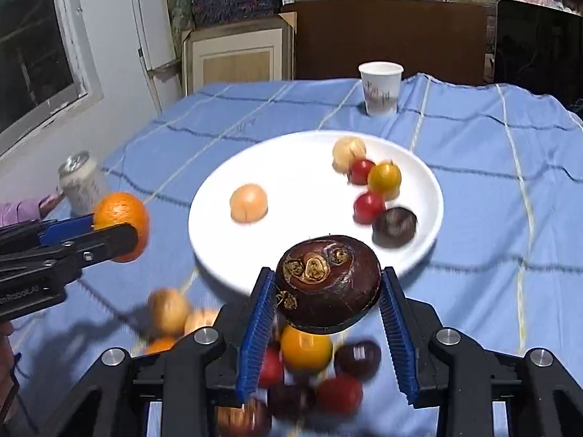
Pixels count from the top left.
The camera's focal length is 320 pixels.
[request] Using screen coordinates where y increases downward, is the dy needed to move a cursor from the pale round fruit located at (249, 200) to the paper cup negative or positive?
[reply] negative
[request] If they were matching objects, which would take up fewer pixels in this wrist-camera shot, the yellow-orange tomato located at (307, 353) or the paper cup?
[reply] the paper cup
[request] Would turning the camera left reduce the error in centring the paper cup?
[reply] no
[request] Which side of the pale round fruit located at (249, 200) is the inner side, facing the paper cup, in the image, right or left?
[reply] right
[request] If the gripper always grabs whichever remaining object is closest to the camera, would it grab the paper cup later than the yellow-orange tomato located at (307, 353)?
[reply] yes
